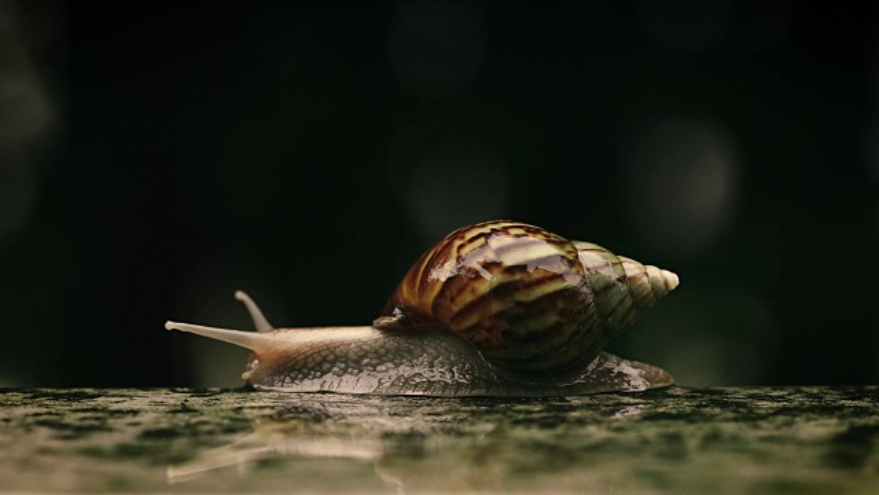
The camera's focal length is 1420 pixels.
(1) Of the surface at [224, 138] and the brown striped shell at [525, 296], which has the smaller depth?
Solution: The brown striped shell at [525, 296]
(2) How far back from the lens is the surface at [668, 85] in centimeters?
Solution: 41 cm
(3) ok so the surface at [458, 145] and the surface at [559, 301], which one is further away from the camera in this shot
Solution: The surface at [458, 145]
(4) Give the 3D distance separating the brown striped shell at [525, 296] and the surface at [224, 138]. Give it in centimeters.
Solution: 14 cm
(5) How far off is the surface at [668, 85] from the surface at [559, 301] in centimeters?
Solution: 13 cm
